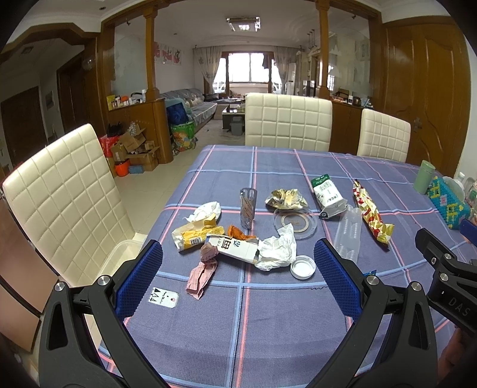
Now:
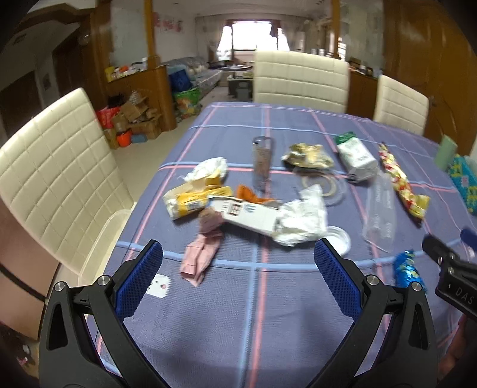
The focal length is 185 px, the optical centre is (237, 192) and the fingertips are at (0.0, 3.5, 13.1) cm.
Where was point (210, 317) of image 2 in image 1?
[208, 321]
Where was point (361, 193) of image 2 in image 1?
[331, 227]
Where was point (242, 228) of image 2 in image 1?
[231, 258]
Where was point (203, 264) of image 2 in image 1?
[203, 283]
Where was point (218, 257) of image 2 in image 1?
[214, 278]
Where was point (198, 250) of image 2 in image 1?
[200, 273]
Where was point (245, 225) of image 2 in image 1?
[233, 255]
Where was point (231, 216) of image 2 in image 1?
[223, 249]
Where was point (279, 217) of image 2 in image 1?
[259, 249]
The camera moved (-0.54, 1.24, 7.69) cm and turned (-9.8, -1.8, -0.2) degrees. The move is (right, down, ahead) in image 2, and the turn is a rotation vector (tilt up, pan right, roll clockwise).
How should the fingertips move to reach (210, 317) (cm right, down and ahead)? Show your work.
Match in image 1: (208, 321)
Lens distortion: too large to triangulate
Depth by eye ≈ 14.4 cm
Right of the camera ≈ -2.6 cm
Down from the camera ≈ 11.9 cm
From the fingertips = (right, down, depth) - fingertips = (-2.6, 11.9, 14.4) - (0.0, 3.5, 13.1) = (-2.6, 8.4, 1.3) cm
Between the fingers? no
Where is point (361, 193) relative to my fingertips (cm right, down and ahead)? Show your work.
Match in image 1: (331, 227)
Lens distortion: too large to triangulate
Depth by eye ≈ 25.5 cm
Right of the camera ≈ 20.4 cm
Down from the camera ≈ 0.3 cm
From the fingertips = (right, down, depth) - fingertips = (20.4, 0.3, 25.5) - (0.0, 3.5, 13.1) = (20.4, -3.2, 12.4) cm
Between the fingers? no
